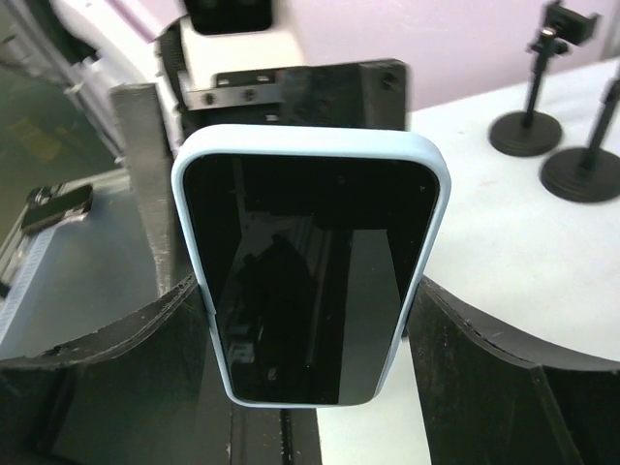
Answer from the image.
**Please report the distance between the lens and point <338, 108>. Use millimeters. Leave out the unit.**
186

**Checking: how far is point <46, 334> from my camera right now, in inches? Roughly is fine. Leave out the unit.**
24

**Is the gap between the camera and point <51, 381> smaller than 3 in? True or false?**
True.

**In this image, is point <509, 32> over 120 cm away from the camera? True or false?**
False.

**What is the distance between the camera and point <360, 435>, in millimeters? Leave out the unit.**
405

